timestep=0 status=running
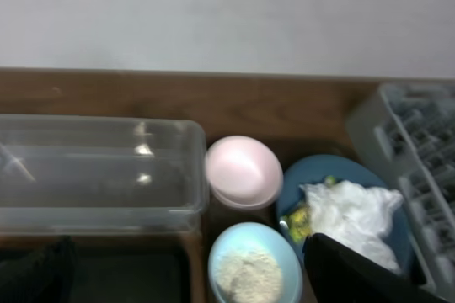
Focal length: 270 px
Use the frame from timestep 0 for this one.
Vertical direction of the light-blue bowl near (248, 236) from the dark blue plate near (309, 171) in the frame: down
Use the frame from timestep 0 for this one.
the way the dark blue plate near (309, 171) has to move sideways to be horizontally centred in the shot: left.
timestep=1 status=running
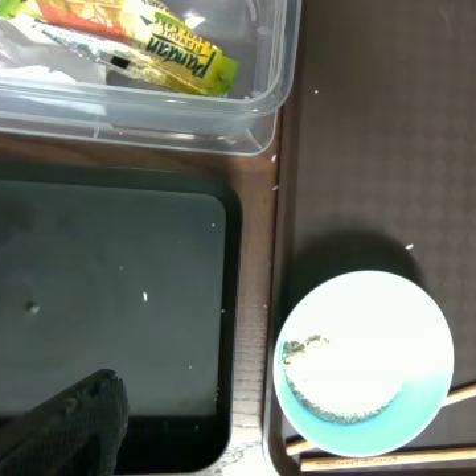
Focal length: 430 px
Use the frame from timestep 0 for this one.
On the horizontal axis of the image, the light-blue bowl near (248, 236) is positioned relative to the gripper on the right.
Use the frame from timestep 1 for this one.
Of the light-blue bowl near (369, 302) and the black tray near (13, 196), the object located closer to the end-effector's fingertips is the light-blue bowl.
